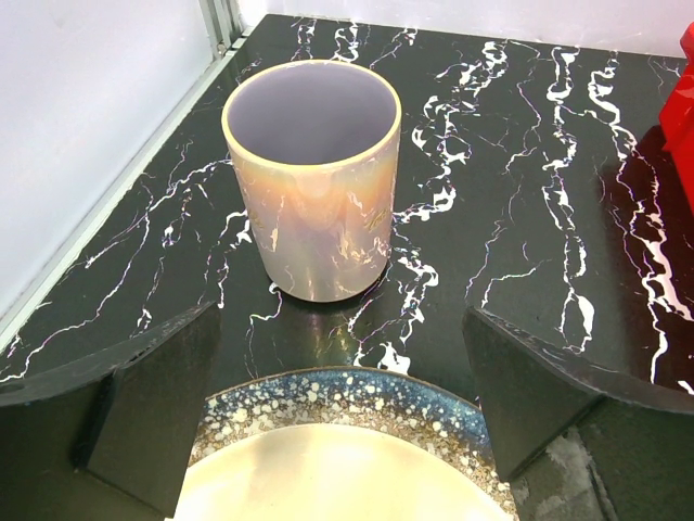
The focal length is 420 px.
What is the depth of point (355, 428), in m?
0.216
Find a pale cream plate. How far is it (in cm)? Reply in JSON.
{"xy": [317, 471], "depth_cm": 20.5}
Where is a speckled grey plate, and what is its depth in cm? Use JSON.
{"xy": [401, 406], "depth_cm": 21.7}
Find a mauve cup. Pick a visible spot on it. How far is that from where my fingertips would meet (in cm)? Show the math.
Where the fingertips would meet: at (343, 319), depth ≈ 14.9 cm
Mauve cup: at (311, 125), depth ≈ 24.5 cm
Forward = object depth - fingertip depth = 24.5 - 14.9 = 9.6 cm
Right of the fingertips ≈ -1.9 cm
Down from the fingertips ≈ -10.0 cm
Distance = sqrt(forward^2 + right^2 + down^2) = sqrt(9.6^2 + (-1.9)^2 + (-10.0)^2) = 14.0 cm
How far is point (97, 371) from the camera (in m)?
0.084
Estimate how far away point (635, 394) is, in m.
0.075
